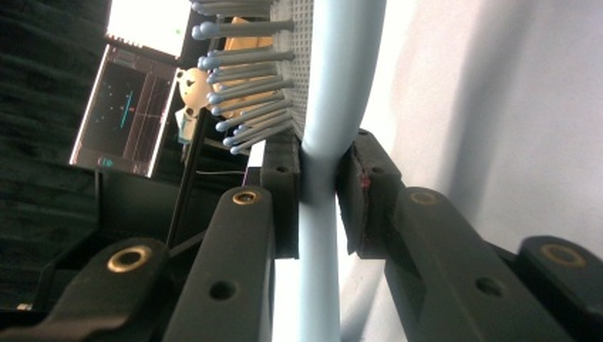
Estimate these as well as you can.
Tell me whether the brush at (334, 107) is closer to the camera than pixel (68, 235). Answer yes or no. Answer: Yes.
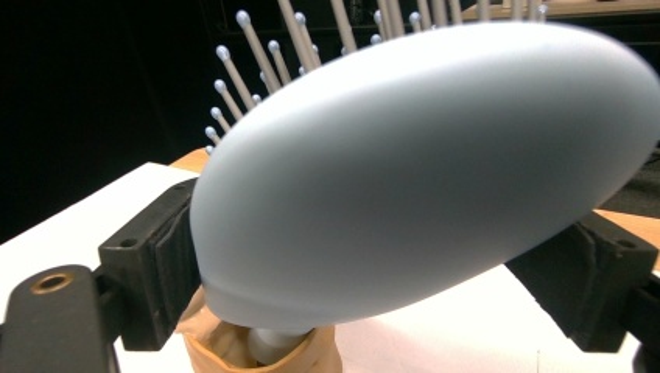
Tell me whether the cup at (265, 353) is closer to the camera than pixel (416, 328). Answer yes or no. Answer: Yes.
